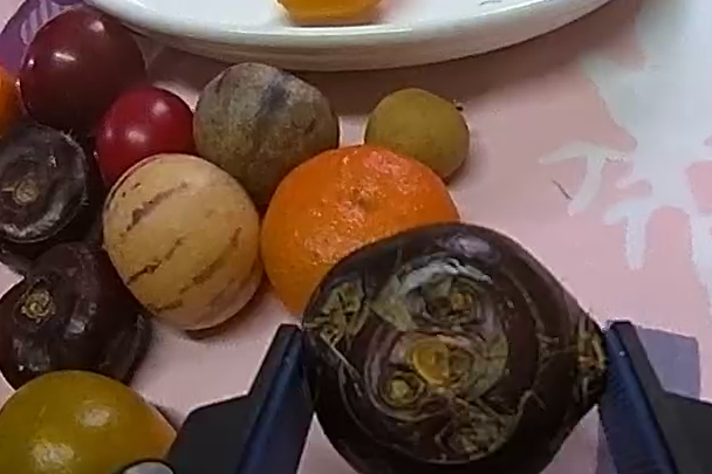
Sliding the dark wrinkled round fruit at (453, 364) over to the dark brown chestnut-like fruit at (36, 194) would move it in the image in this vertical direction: up.
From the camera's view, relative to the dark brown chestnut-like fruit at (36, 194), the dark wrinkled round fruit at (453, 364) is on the right.
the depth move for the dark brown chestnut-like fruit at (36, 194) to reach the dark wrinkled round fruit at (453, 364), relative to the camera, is closer
